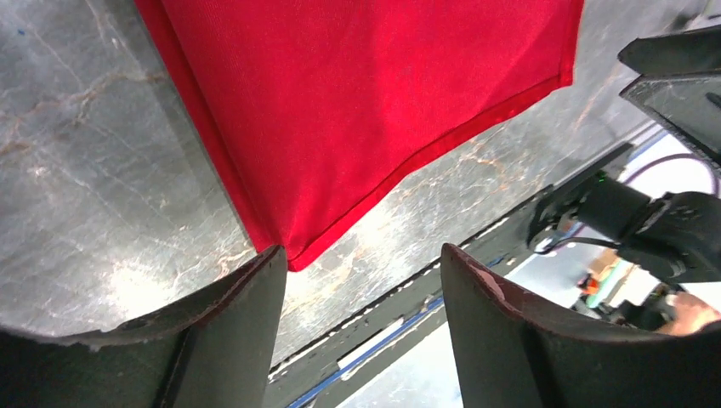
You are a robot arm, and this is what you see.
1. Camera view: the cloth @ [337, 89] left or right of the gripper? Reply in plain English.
Left, no doubt.
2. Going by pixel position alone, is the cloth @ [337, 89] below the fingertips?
No.
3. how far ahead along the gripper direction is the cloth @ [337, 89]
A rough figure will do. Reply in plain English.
6 centimetres from the fingertips.
